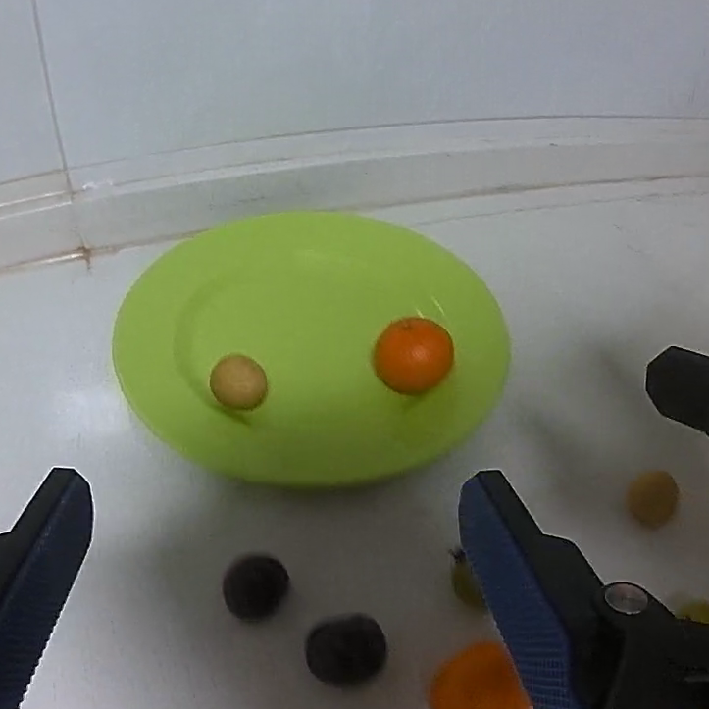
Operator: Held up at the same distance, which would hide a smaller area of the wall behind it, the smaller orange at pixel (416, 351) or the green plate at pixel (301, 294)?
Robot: the smaller orange
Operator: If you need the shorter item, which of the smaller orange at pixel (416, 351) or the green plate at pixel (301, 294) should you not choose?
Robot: the green plate
